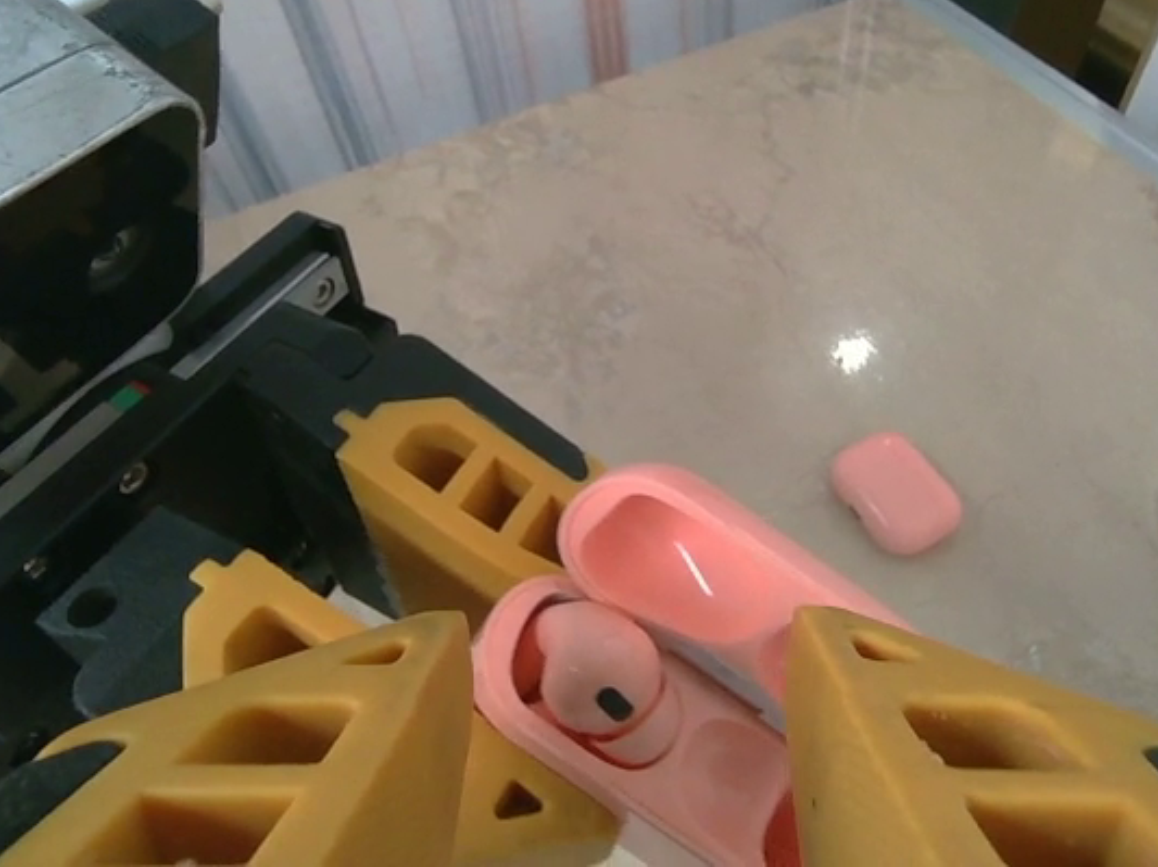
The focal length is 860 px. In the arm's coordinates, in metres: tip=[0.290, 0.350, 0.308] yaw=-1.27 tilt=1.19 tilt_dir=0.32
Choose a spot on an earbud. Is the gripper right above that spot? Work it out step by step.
Earbud: at (589, 661)
Going straight down, the gripper lands at: (639, 707)
Gap right in the picture ≈ -0.006 m
Gap up in the picture ≈ 0.005 m
Picture right, in the arm's axes = (cos(yaw), sin(yaw)) = (cos(-1.27), sin(-1.27)) = (0.296, -0.955)
Picture up, in the arm's axes = (-sin(yaw), cos(yaw)) = (0.955, 0.296)
Move = gap right × picture right + gap up × picture up = -0.006 × (0.296, -0.955) + 0.005 × (0.955, 0.296) = (0.003, 0.007) m
New position = tip + move = (0.290, 0.350) + (0.003, 0.007) = (0.293, 0.357) m
Length of the move = √(0.003² + 0.007²) = 0.008 m
Lined up (within 0.02 m)? 0.008 < 0.02, so yes
